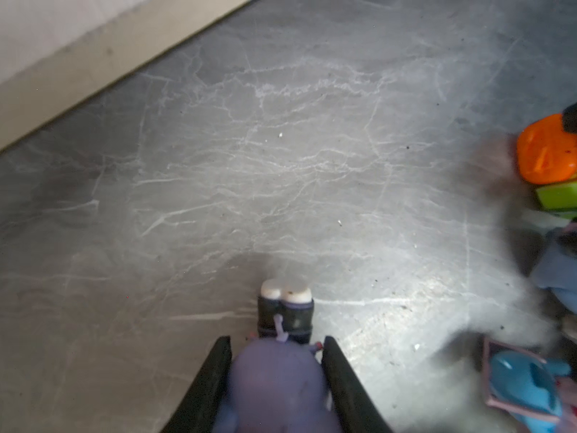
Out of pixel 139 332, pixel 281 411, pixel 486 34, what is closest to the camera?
pixel 281 411

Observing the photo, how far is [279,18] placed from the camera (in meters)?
0.129

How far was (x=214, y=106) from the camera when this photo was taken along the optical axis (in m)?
0.125

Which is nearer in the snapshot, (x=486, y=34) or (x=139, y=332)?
(x=139, y=332)

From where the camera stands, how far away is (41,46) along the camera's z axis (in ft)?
0.189

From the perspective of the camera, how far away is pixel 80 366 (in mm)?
115

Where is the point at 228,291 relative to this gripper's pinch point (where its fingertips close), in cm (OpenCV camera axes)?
(-2.5, -1.4, 2.7)

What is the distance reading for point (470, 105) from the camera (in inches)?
5.31

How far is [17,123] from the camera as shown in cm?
6.5

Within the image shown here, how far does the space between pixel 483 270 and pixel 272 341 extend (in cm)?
11.7

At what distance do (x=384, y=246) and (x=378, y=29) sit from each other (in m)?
0.110

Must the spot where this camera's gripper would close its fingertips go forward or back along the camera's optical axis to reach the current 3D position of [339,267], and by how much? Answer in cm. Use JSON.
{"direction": "forward", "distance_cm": 3.1}

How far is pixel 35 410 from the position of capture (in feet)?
0.369

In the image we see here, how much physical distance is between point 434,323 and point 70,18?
0.177m

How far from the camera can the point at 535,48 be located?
13.9 centimetres

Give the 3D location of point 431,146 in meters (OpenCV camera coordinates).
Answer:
(0.076, -0.035, 0.132)

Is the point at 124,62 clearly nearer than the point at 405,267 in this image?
Yes

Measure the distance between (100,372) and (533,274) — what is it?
0.216 metres

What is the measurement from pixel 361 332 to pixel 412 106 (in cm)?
11.4

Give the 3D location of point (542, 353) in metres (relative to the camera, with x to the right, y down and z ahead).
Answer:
(0.129, 0.065, 0.132)

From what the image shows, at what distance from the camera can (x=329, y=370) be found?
76 millimetres

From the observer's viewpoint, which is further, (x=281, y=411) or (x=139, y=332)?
(x=139, y=332)

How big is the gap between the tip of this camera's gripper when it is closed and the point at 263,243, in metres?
0.047

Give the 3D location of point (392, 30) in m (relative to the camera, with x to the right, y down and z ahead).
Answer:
(0.056, -0.095, 0.134)

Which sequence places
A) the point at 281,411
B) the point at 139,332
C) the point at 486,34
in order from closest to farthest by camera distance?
1. the point at 281,411
2. the point at 139,332
3. the point at 486,34

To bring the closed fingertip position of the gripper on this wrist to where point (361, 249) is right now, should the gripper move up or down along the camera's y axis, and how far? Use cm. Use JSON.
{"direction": "up", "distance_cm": 3.4}

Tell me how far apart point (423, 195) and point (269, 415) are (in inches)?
4.60
